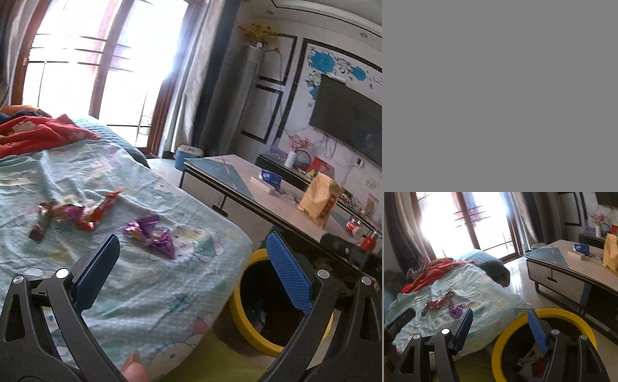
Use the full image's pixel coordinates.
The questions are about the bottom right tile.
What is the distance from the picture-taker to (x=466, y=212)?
141.3 cm

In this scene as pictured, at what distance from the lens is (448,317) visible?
0.298m

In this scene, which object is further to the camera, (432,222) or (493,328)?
(432,222)

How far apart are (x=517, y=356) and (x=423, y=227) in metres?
2.042

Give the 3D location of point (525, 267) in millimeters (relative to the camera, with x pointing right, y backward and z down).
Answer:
(413, -1703, -316)

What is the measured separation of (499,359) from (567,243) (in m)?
1.296

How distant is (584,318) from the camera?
2.068 feet

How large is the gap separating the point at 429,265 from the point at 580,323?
5.713 feet

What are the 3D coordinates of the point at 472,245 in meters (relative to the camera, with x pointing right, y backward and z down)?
(-0.524, -1.776, -0.762)

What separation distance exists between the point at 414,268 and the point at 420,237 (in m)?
0.566

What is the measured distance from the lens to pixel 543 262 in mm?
787

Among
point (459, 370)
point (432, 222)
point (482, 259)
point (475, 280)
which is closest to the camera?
point (459, 370)

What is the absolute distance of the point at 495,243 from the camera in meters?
1.951

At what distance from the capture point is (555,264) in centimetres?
68.5

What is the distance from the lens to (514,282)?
1457 mm

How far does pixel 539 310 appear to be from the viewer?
30.2 cm

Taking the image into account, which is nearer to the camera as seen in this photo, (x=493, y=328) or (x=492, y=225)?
(x=493, y=328)
